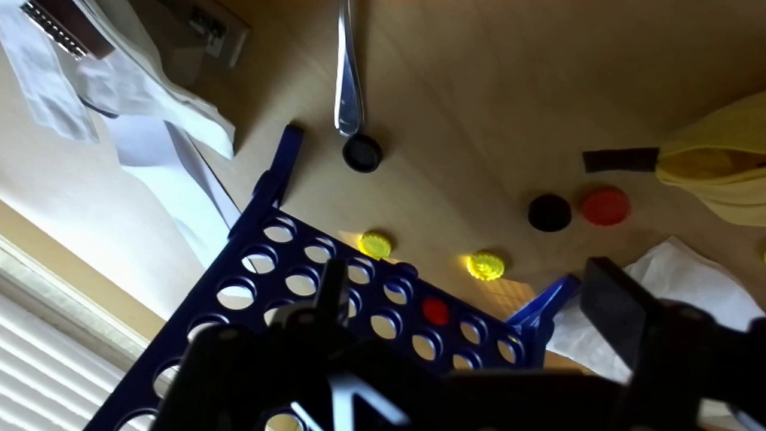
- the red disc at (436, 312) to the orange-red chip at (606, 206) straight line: 14.9 centimetres
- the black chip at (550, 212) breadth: 3.1 centimetres
